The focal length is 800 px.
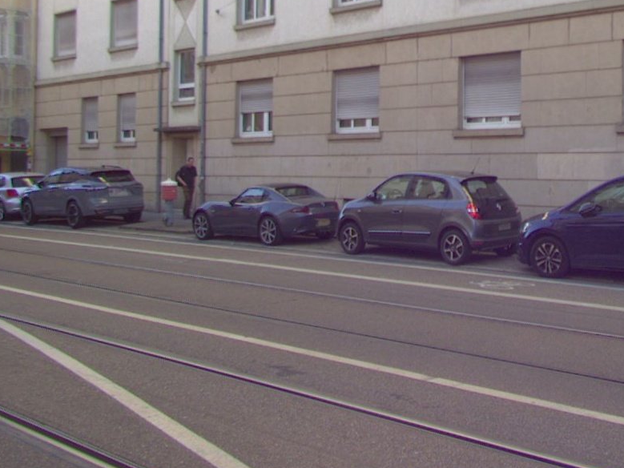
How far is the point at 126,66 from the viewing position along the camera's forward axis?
2832 cm

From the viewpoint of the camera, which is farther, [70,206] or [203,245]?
[70,206]

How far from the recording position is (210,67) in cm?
2465

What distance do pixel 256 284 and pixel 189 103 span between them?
15.9 meters

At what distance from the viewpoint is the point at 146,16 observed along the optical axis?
27280 mm

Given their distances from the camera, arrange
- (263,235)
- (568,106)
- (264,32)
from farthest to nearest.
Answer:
(264,32), (263,235), (568,106)

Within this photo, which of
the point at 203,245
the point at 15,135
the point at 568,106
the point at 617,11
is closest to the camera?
the point at 617,11

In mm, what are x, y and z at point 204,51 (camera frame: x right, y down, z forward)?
(-3204, -5388, 24789)

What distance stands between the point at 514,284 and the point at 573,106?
6.03m

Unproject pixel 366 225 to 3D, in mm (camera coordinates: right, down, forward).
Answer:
(1011, -144, 14715)

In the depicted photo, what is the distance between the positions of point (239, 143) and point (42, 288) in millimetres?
13156

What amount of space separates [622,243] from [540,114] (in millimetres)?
6000

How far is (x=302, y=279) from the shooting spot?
1136cm

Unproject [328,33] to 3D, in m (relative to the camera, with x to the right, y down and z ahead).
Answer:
(0.41, -5.10, 20.81)

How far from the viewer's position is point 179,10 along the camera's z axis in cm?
2595

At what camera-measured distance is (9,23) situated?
32.2 metres

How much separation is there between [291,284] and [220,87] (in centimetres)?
1447

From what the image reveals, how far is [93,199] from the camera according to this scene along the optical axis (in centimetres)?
2248

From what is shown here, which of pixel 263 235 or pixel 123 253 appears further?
pixel 263 235

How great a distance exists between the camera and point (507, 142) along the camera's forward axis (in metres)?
16.7

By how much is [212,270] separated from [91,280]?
1.75 meters

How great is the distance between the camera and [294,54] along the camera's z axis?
21.8m

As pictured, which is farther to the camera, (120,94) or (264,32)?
(120,94)
